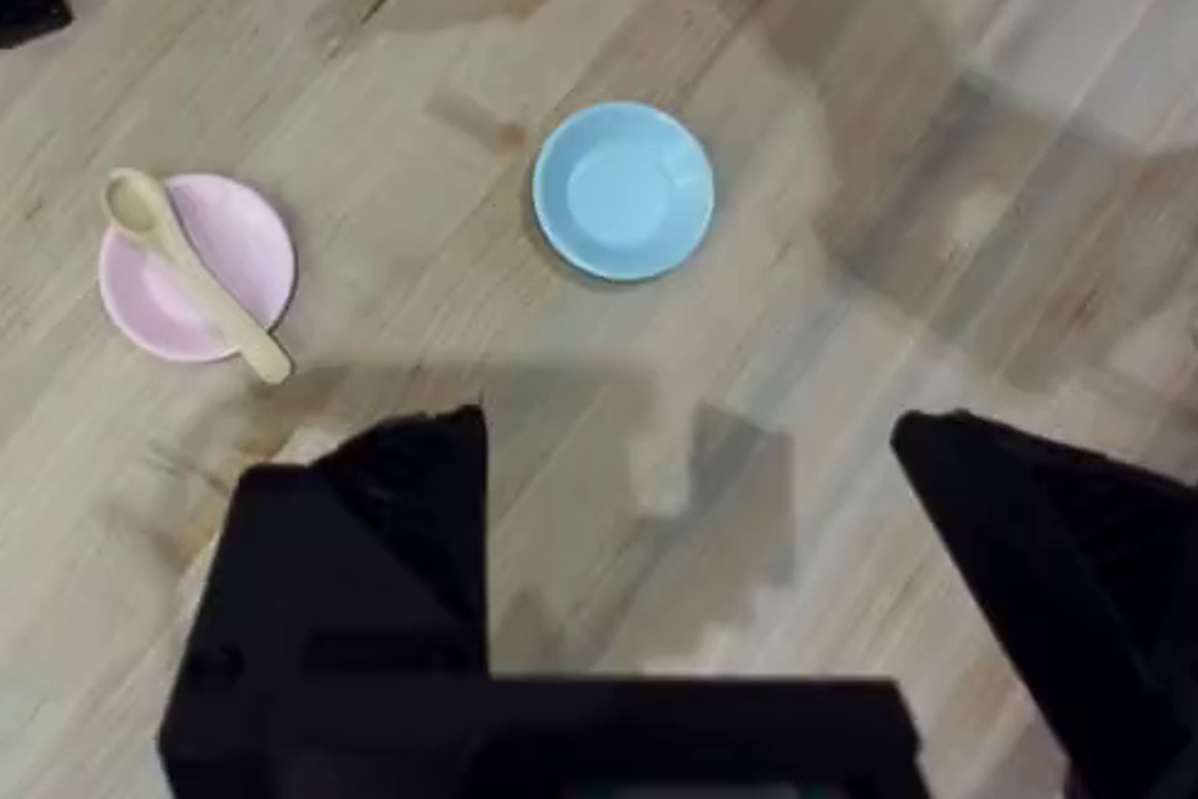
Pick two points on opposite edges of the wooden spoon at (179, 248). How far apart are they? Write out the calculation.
Actual size: about 10.9 cm
Endpoints: (109, 176), (291, 364)
Size in the image = sqrt((291 - 109)^2 + (364 - 176)^2) = 262 px
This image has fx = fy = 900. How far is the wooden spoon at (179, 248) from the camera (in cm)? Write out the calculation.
Distance = focal length * actual size / size in the image = 900 * 10.9 / 262 = 37.4 cm
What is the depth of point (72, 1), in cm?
39.3
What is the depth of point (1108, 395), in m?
0.41
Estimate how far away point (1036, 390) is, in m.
0.40
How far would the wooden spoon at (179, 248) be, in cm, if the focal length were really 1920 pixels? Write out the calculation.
Distance = focal length * actual size / size in the image = 1920 * 10.9 / 262 = 79.9 cm
